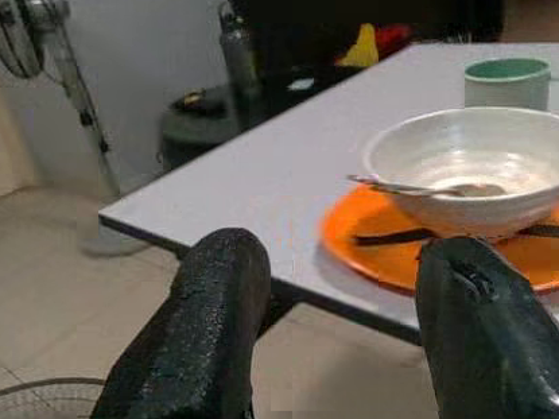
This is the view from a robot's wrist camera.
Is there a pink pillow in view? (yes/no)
No.
What depth does the camera see the surface at [354, 256] at, in millimetres?
405
Find the bowl. Give the pixel, then the depth in millimetres.
[481, 165], 452 mm
